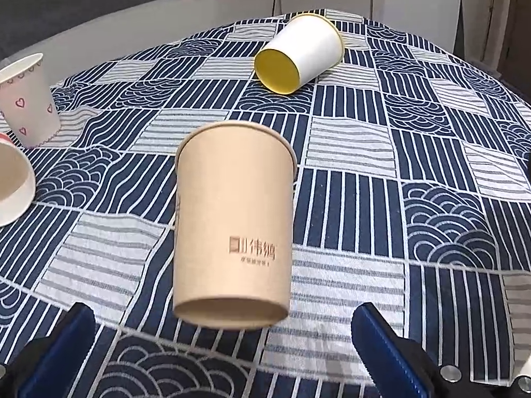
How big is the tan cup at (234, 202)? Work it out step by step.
Actual size ≈ 9.7 cm
Edge pixels: (233, 329), (236, 121)
Size in the image = sqrt((236 - 233)^2 + (329 - 121)^2) = 208 px
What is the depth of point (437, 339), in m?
0.130
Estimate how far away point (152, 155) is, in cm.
25.8
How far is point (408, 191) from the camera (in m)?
0.200
